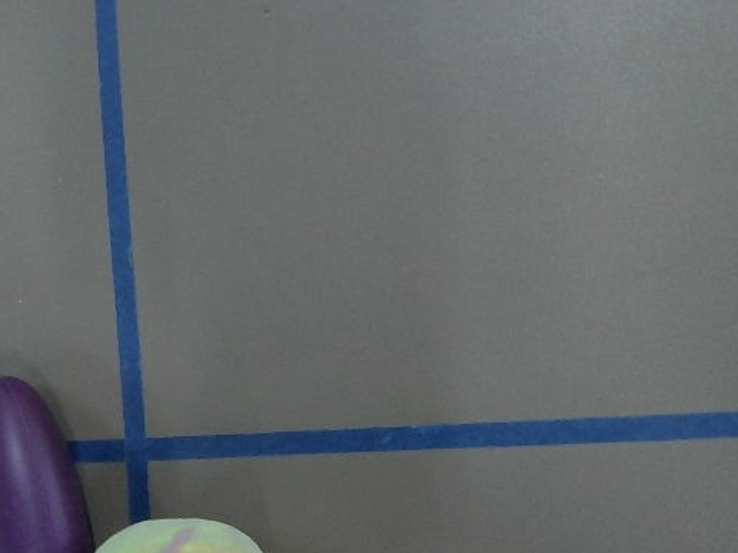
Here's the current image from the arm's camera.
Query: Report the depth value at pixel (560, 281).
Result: That's 27.8 centimeters.
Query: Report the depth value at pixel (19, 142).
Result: That's 30.3 centimeters.
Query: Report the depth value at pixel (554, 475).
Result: That's 27.6 centimeters.
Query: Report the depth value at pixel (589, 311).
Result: That's 27.7 centimeters.
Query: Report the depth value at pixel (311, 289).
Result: That's 28.8 centimeters.
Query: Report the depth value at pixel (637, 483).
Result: That's 27.3 centimeters.
